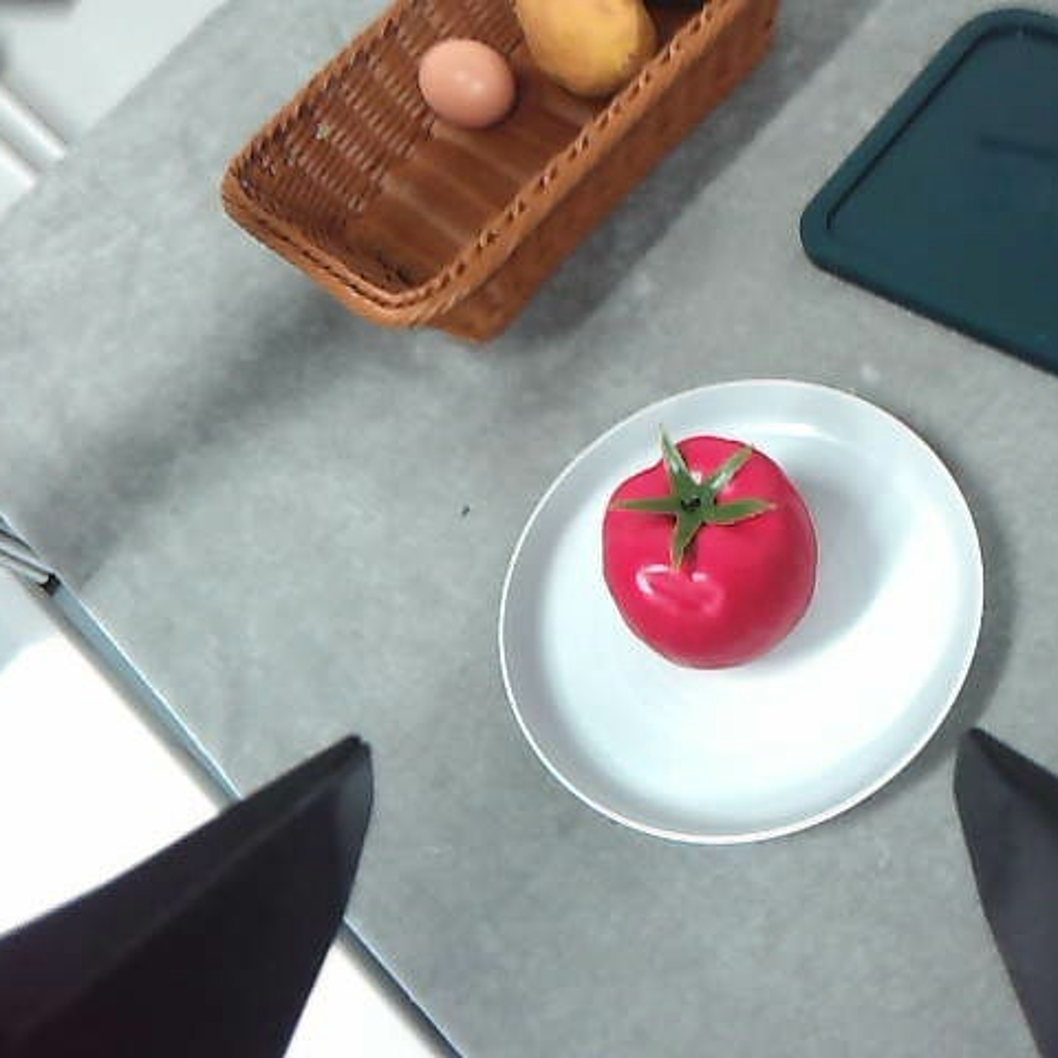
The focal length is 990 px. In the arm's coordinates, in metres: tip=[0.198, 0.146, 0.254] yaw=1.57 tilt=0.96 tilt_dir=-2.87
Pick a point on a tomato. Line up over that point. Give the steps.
Tomato: pixel (708, 554)
Spot straight below the gripper: (918, 988)
Offset right in the picture ≈ -0.045 m
Offset up in the picture ≈ 0.126 m
Picture right, in the arm's axes = (cos(yaw), sin(yaw)) = (cos(1.57), sin(1.57)) = (0.001, 1.000)
Picture up, in the arm's axes = (-sin(yaw), cos(yaw)) = (-1.000, 0.001)
Move = offset right * picture right + offset up * picture up = -0.045 * (0.001, 1.000) + 0.126 * (-1.000, 0.001) = (-0.126, -0.045) m
Target = tip + move = (0.198, 0.146) + (-0.126, -0.045) = (0.072, 0.101) m
Length of the move = sqrt((-0.126)^2 + (-0.045)^2) = 0.134 m
Lined up before the move (within 0.02 m)? 0.134 >= 0.02, so no
